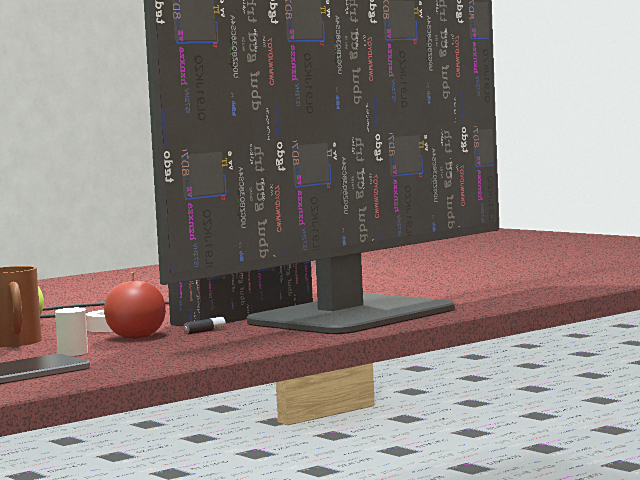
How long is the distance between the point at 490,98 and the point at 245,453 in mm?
1890

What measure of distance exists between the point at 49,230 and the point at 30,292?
390.3 centimetres

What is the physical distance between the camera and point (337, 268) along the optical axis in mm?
1803

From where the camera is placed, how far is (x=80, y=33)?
222.06 inches

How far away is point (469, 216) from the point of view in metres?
1.965

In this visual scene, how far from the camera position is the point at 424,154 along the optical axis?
1.895 meters

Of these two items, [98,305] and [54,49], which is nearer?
[98,305]

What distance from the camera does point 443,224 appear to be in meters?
1.927

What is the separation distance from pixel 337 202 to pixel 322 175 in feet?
0.136

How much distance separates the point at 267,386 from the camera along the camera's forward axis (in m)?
4.511

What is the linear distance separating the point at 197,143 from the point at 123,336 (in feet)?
0.836

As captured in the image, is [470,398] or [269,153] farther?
[470,398]

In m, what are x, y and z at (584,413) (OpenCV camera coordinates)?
(0.701, 0.460, 3.951)

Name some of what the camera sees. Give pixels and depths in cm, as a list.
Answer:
- battery (204, 325): 174.4 cm
- cylinder (71, 331): 162.3 cm

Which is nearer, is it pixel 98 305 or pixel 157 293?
pixel 157 293

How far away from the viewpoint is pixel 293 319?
1750 mm

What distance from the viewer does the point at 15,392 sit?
1439 millimetres

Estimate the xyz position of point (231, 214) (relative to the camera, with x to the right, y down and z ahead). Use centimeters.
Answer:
(-9.9, -2.8, 166.2)
